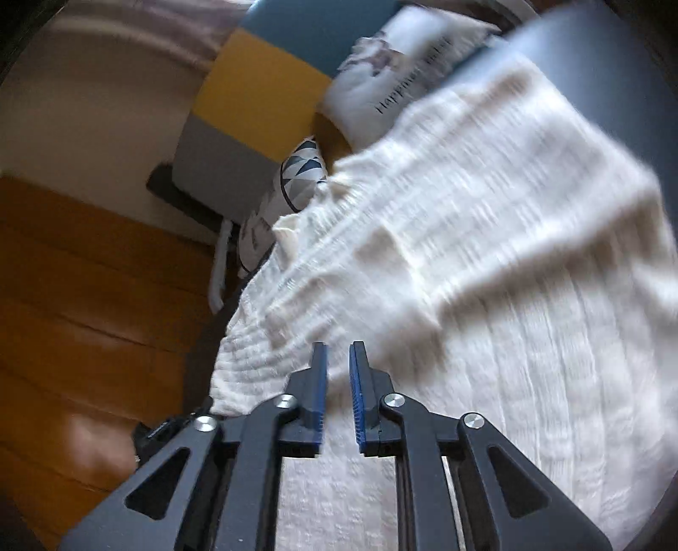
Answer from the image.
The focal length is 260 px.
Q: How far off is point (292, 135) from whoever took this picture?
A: Roughly 82.2 cm.
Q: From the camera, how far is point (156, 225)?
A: It's 145.1 cm away.
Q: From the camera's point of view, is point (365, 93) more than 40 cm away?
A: yes
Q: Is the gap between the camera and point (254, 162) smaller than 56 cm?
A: no
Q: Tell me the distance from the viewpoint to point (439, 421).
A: I'd say 6.9 cm.
